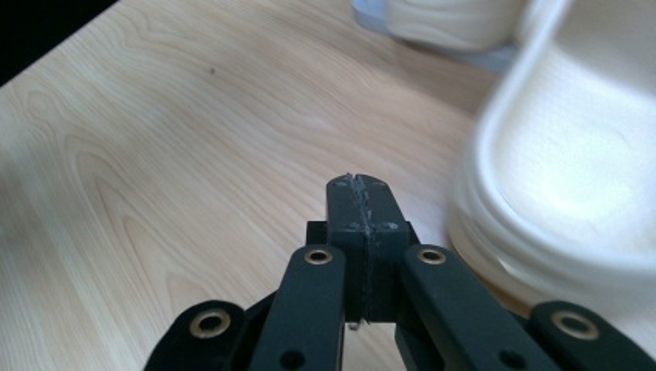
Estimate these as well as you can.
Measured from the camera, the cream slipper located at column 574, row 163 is six inches away.
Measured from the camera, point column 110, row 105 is eleven inches away.
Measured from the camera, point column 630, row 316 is five inches away.
